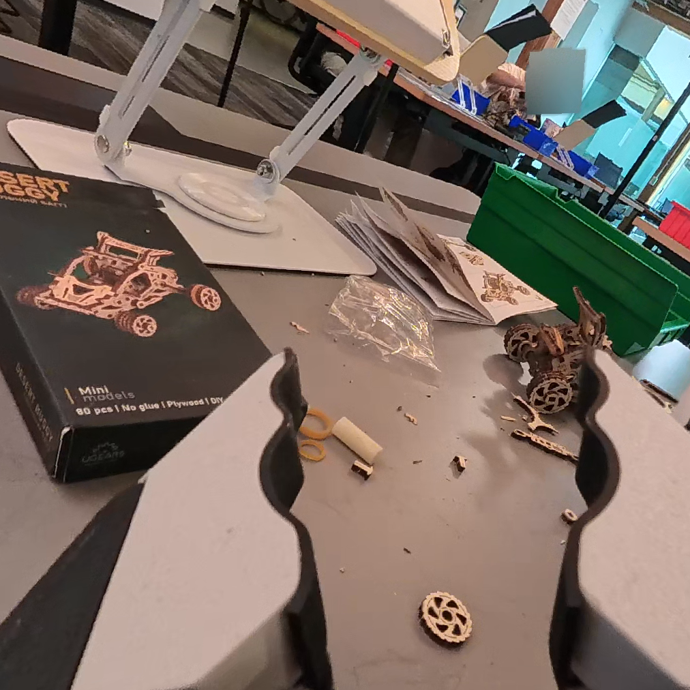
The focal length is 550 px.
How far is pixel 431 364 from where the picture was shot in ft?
1.23

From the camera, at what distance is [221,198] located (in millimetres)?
442

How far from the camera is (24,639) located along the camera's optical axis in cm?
7.0

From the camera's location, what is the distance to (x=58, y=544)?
0.575 feet

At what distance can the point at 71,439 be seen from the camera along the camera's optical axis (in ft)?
0.61

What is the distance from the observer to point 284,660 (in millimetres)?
69

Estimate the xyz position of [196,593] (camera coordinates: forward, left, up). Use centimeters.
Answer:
(7.2, 1.8, -3.3)

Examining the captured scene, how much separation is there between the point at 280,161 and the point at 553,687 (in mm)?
437

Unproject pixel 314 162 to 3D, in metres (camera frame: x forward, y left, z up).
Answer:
(0.713, 0.023, 0.213)

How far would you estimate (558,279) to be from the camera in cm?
65.5

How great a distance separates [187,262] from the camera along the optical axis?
0.991ft

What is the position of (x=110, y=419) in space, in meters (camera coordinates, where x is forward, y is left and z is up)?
(0.193, 0.072, -0.026)

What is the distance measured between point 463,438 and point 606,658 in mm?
263

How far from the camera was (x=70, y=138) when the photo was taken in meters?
0.44
